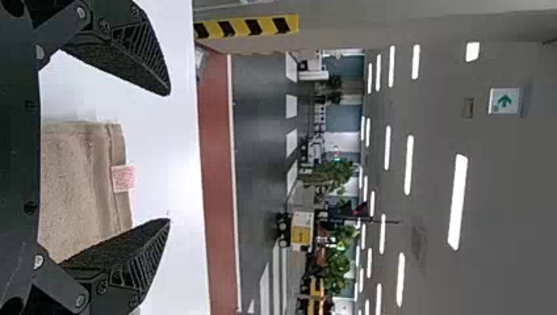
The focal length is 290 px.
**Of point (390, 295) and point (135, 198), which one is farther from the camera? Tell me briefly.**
Point (390, 295) lies farther out.

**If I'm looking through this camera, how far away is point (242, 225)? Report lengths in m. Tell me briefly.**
About 3.47 metres.

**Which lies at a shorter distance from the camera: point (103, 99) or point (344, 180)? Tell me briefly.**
The nearer one is point (103, 99).

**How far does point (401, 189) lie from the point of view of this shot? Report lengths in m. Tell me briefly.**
Maybe 6.73 metres.

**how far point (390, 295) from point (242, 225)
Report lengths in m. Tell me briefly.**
Around 5.85 metres, point to point.

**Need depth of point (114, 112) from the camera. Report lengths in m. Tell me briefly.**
I'd estimate 0.29 metres.

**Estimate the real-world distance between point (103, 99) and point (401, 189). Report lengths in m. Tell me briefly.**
Just about 7.20 metres.

